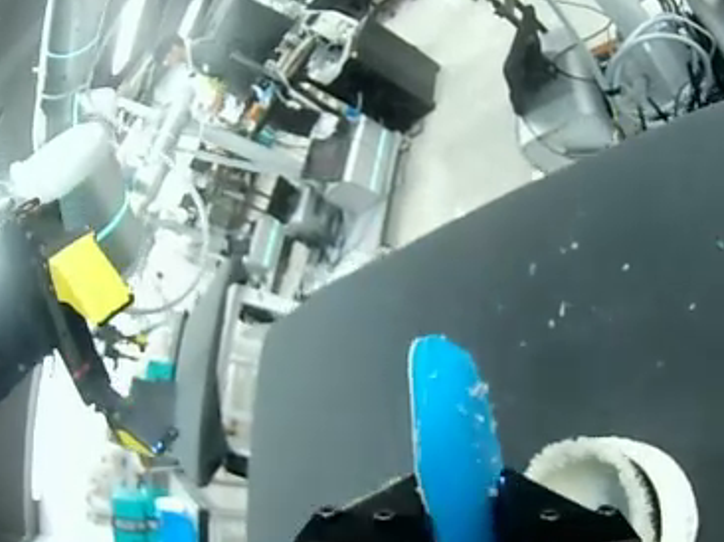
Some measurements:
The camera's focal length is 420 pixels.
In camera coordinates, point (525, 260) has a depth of 24.9 cm.
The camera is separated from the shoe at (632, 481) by 11.0 cm.
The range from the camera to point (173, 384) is 203.9 cm.
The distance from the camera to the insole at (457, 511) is 8.0 cm.
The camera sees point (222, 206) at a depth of 390.6 cm.
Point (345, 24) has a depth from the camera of 401.8 cm.
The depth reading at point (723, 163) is 14.9 cm.
